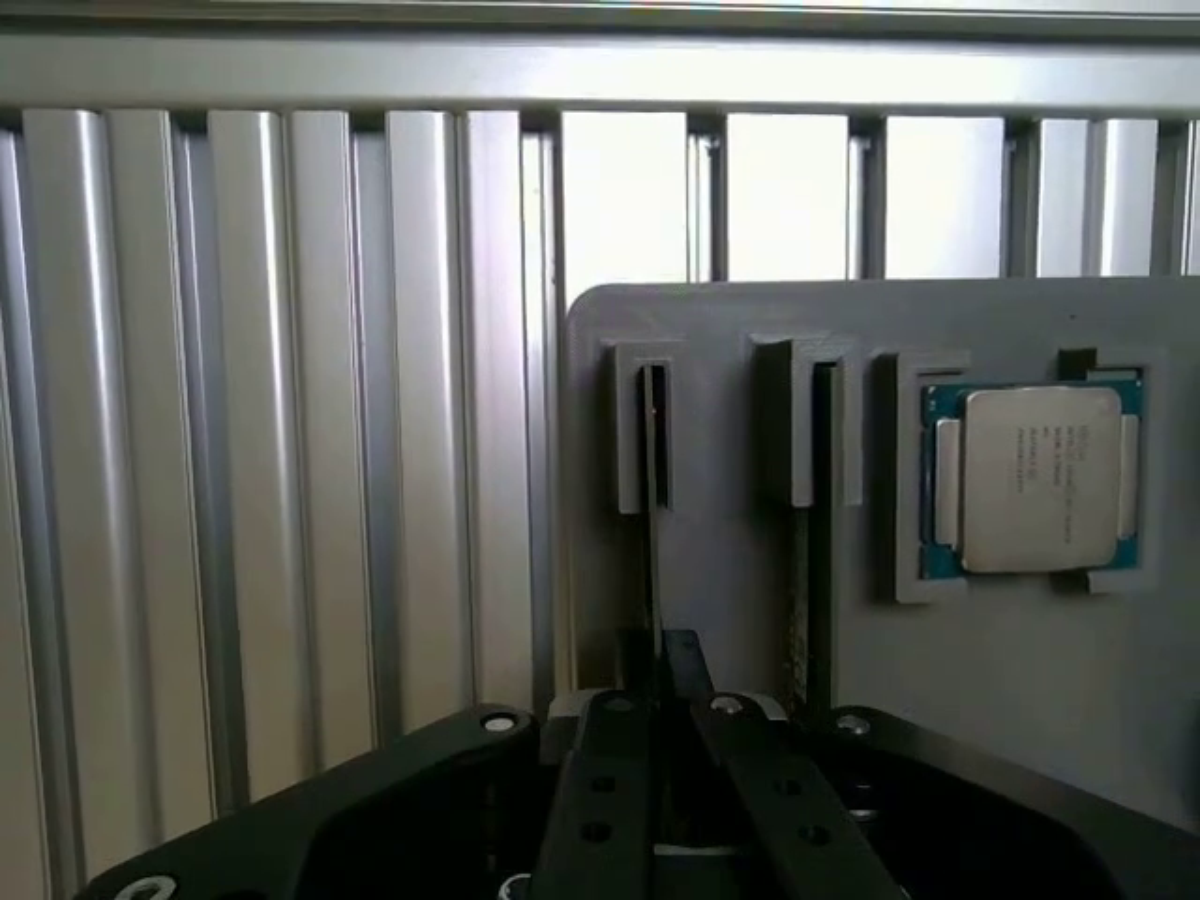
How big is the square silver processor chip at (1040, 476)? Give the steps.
Real size ≈ 4.2 cm
Opposite edges: (1040, 387), (1040, 570)
Apparent size = 570 − 387 = 183 px
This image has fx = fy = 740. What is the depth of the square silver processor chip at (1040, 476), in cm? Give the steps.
Depth = focal length × real size / apparent size = 740 × 4.2 / 183 = 17.0 cm
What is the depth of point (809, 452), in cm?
15.2
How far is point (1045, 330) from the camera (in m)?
0.178
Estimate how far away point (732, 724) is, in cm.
10.7
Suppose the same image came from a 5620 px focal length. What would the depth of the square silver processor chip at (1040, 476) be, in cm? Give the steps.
Depth = focal length × real size / apparent size = 5620 × 4.2 / 183 = 129.0 cm
